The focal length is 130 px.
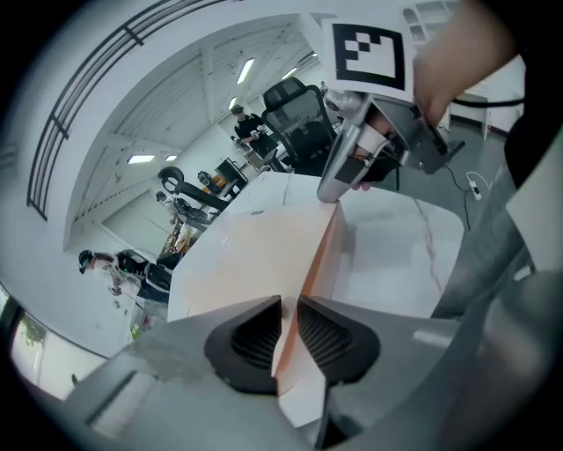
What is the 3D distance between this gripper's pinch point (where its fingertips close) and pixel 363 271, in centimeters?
11.2

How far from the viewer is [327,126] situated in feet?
2.91

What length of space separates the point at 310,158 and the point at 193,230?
14.324 ft

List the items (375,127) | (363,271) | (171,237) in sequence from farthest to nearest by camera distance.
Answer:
1. (171,237)
2. (363,271)
3. (375,127)

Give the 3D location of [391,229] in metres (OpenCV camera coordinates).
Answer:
(0.160, 0.000, 0.170)

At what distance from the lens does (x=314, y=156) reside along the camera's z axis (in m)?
1.08

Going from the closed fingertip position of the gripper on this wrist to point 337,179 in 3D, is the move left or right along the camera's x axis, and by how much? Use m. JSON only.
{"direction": "right", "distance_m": 0.049}

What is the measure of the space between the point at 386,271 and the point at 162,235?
504.1 centimetres

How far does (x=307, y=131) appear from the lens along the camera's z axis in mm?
928

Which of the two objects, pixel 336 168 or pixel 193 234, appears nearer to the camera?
pixel 336 168

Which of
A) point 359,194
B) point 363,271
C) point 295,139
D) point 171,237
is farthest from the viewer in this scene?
point 171,237

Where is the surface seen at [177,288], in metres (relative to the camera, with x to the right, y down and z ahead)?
(-0.435, 0.239, 0.420)

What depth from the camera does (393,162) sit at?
0.11m

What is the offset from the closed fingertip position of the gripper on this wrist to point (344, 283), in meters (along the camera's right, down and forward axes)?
(0.074, 0.021, 0.057)

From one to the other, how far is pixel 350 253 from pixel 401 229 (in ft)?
0.29

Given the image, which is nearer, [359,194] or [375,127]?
[375,127]

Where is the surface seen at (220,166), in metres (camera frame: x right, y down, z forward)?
(-1.918, -1.847, 3.471)

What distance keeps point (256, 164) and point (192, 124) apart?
258.3cm

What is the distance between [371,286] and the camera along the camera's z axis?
145mm

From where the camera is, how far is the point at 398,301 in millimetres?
117

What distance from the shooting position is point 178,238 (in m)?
3.62

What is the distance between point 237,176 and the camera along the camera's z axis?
3867mm

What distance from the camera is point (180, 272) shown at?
0.48 meters

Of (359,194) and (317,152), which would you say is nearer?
(359,194)

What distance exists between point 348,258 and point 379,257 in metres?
0.04

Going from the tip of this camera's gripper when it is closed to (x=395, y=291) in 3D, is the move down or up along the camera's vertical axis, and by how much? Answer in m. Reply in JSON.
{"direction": "down", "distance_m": 0.022}
